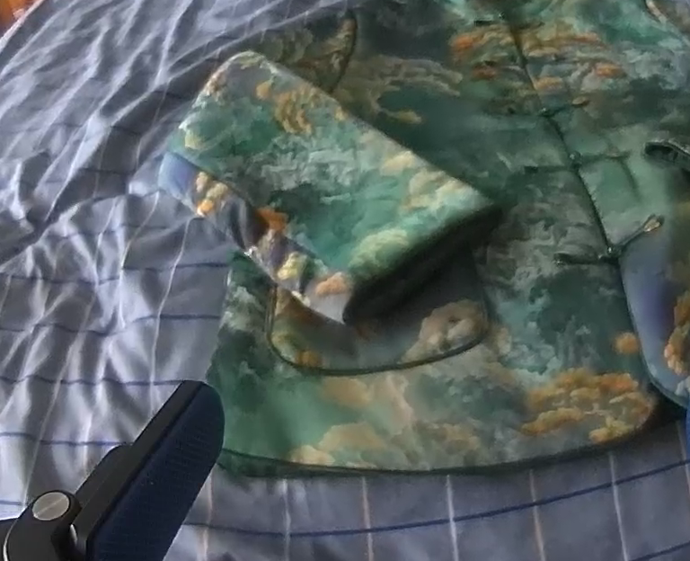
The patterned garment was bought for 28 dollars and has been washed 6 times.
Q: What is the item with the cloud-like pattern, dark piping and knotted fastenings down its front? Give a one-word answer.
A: Jacket
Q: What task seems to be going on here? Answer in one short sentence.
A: A gripper seems to be folding a piece of clothing laid out on a cloth.
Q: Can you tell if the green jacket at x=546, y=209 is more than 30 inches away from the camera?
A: No.
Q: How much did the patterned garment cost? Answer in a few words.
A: 28 dollars
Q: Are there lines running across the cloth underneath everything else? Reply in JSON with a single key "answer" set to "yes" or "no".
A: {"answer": "yes"}
